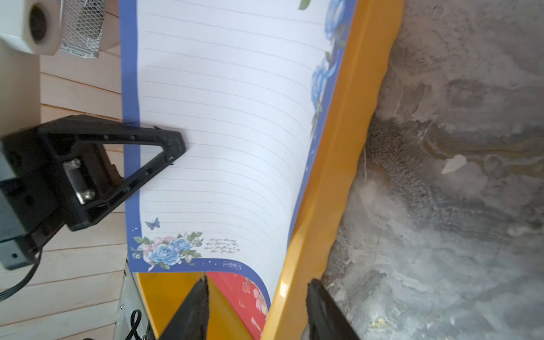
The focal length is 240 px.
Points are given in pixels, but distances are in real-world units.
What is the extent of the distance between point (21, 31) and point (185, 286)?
0.27 metres

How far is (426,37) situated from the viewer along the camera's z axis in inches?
5.91

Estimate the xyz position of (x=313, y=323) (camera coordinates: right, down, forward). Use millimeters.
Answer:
(15, 53, 94)

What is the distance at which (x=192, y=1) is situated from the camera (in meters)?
0.13

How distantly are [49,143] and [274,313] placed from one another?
0.14m

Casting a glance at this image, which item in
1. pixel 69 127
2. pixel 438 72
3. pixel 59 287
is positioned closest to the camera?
pixel 69 127

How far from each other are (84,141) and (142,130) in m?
0.03

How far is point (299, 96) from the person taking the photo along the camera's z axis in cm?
12.8

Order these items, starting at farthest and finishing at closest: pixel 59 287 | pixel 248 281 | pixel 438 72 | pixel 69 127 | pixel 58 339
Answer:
pixel 58 339
pixel 59 287
pixel 248 281
pixel 438 72
pixel 69 127

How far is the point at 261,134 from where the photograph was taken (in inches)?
6.12

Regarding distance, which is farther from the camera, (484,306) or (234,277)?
(234,277)

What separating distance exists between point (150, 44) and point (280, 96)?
0.08 meters

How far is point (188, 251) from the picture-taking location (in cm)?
19.0

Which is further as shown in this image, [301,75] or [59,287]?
[59,287]

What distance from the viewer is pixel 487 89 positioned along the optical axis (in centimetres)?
12.9

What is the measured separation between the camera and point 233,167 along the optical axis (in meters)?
0.17

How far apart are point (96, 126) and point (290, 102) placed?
0.11m

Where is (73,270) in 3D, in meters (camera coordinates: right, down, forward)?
(-0.433, 0.204, 0.506)

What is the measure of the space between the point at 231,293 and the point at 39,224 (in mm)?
187

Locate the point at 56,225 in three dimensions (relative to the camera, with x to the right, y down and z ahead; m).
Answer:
(-0.119, 0.028, 0.126)

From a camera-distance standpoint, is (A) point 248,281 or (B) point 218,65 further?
(A) point 248,281

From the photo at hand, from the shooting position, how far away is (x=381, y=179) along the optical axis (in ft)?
0.54

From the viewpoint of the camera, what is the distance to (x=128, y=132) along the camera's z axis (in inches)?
5.41
